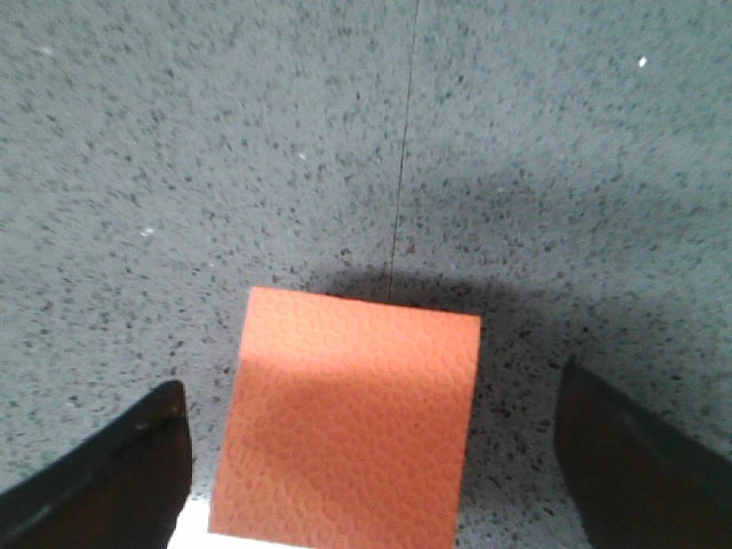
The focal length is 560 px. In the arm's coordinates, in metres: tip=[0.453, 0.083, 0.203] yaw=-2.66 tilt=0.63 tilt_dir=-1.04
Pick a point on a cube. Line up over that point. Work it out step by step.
Cube: at (349, 418)
Spot straight below the gripper: (380, 416)
Offset right in the image ≈ -0.008 m
Offset up in the image ≈ 0.000 m
Image right, in the arm's axes = (cos(yaw), sin(yaw)) = (cos(-2.66), sin(-2.66)) = (-0.886, -0.463)
Image up, in the arm's axes = (-sin(yaw), cos(yaw)) = (0.463, -0.886)
Move = offset right × image right + offset up × image up = -0.008 × (-0.886, -0.463) + 0.000 × (0.463, -0.886) = (0.007, 0.004) m
Goal = tip + move = (0.453, 0.083) + (0.007, 0.004) = (0.460, 0.087) m
Distance to move = √(0.007² + 0.004²) = 0.008 m
Already lined up (within 0.02 m)? 0.008 < 0.02, so yes
